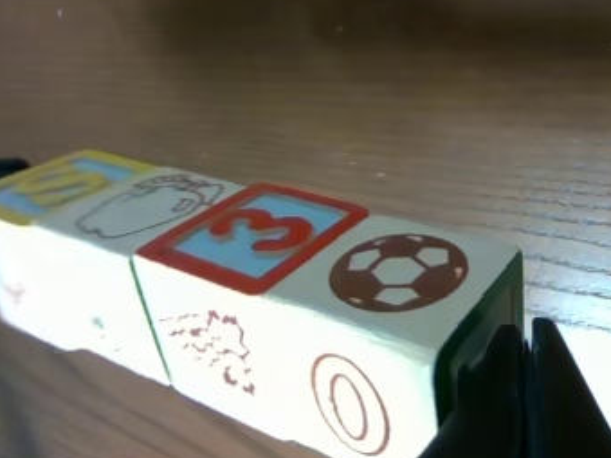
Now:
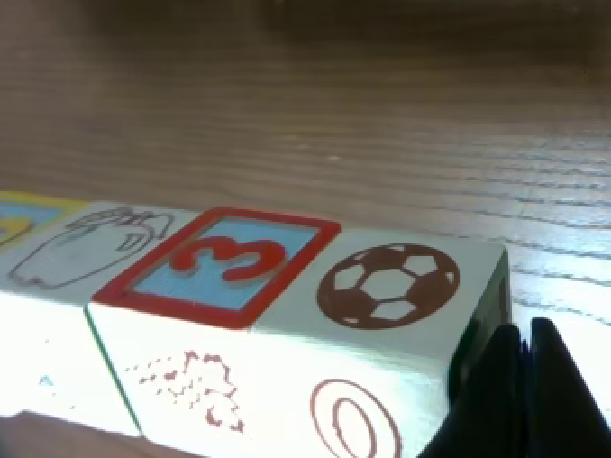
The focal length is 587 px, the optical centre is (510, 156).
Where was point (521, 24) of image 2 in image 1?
[564, 56]
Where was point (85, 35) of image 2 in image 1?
[159, 54]
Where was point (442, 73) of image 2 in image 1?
[488, 98]
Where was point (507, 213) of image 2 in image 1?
[542, 232]
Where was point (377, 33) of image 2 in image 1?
[430, 60]
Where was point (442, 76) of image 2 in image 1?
[488, 102]
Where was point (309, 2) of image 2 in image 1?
[368, 31]
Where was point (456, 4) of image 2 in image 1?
[505, 36]
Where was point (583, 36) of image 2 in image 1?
out of view
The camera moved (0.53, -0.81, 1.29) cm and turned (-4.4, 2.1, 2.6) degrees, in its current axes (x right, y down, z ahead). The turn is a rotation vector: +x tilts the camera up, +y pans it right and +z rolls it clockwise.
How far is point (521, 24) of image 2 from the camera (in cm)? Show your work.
In image 1: (564, 56)
Lens distortion: small
Without the rotation = (564, 56) rotated by (4.4, -2.1, -2.6) degrees = (537, 7)
Parallax in y = 7 − 24 = -17 px
Pixels from centre = 7 − 156 = -149 px
Depth = (focal length × move down − pixels from centre × move ahead) ÷ parallax = (587 × (-0.81) − (-149) × 1.29) ÷ (-17) = (-475.47 − (-192.21)) ÷ (-17) = -283.26 ÷ (-17) = 16.7 cm
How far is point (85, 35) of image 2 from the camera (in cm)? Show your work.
In image 1: (159, 54)
Lens distortion: small
Without the rotation = (159, 54) rotated by (4.4, -2.1, -2.6) degrees = (118, 21)
Parallax in x = 118 − 85 = 33 px
Pixels from centre = 118 − 510 = -392 px
Depth = (focal length × move right − pixels from centre × move ahead) ÷ parallax = (587 × 0.53 − (-392) × 1.29) ÷ 33 = (311.11 − (-505.68)) ÷ 33 = 816.79 ÷ 33 = 24.8 cm
